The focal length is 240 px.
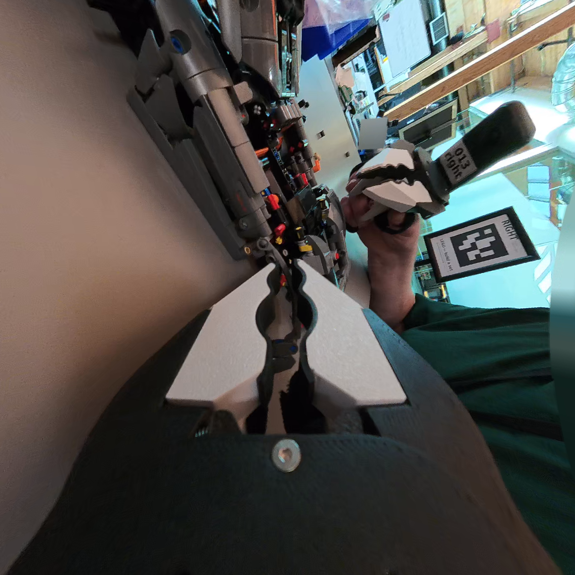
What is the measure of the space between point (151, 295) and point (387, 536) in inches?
4.54

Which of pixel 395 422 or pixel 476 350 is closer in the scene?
pixel 395 422

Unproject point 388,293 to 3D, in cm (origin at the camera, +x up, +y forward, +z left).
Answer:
(-1.1, 42.6, -17.9)

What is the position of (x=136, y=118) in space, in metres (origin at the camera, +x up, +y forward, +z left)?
(0.089, 0.127, 0.080)

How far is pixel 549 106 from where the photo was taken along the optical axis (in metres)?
3.79

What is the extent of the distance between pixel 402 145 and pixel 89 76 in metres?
0.27

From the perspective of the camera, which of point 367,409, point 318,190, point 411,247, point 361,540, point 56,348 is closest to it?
point 361,540

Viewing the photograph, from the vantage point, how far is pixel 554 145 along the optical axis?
304.2 cm

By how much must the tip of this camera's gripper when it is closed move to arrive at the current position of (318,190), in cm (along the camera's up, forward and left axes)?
(6.9, 6.0, -2.7)

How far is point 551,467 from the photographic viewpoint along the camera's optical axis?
0.794 feet

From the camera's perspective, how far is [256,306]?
0.315 ft

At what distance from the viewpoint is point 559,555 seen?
0.20 meters

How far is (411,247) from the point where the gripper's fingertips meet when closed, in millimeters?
264

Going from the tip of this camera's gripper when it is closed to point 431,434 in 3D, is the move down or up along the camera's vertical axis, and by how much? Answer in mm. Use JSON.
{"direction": "down", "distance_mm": 50}

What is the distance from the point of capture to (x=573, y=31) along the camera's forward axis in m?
3.43

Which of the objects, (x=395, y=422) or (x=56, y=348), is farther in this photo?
(x=56, y=348)

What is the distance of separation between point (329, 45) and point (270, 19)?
1.097 feet

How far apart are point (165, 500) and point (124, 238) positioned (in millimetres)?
103

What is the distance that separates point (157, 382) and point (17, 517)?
56 mm

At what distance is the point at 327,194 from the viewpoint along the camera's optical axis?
218 millimetres

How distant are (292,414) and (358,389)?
128 millimetres

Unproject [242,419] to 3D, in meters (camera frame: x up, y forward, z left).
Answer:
(-0.043, 0.078, 0.015)

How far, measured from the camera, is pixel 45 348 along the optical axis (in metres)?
0.08

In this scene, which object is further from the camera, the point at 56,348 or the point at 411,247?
the point at 411,247

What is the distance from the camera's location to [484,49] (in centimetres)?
487.8

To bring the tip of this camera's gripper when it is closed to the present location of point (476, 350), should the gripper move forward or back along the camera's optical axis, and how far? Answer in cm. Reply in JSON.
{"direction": "forward", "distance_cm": 20.2}

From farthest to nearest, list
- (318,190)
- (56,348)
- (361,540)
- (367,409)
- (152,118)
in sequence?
(318,190)
(152,118)
(56,348)
(367,409)
(361,540)
